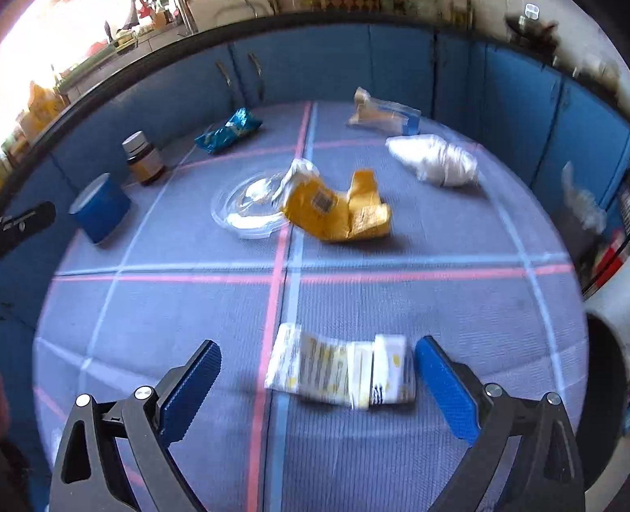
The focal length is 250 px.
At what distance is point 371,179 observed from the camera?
174 mm

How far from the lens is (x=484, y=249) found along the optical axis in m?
0.140

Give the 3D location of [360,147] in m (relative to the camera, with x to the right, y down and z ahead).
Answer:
(0.045, -0.109, 0.230)

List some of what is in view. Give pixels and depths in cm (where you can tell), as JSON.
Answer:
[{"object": "yellow wrapper", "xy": [341, 210], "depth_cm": 15.5}, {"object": "white-and-yellow wrapper", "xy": [341, 369], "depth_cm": 10.5}, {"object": "torn packet", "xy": [381, 111], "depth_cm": 23.5}, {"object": "clear lid", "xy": [244, 210]}, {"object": "white wad", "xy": [434, 160], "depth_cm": 16.9}, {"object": "blue wrapper", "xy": [228, 131], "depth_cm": 26.4}]

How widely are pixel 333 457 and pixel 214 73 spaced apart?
1.749 feet

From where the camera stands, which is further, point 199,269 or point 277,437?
point 199,269

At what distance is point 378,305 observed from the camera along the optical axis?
13.0 cm

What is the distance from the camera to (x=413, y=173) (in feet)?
0.642

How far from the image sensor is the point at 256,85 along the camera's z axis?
40.3 centimetres

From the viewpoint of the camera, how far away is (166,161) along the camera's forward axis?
11.81 inches

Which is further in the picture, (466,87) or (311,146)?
(466,87)

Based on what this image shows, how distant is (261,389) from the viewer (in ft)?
0.361

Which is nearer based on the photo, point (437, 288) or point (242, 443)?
point (242, 443)

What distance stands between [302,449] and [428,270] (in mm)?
120

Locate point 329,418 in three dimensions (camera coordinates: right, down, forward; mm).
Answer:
(7, 75, 97)

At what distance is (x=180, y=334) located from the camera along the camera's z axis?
0.134 metres

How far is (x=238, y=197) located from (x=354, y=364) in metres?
0.167

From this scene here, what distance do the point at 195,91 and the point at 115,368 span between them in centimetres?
44.3
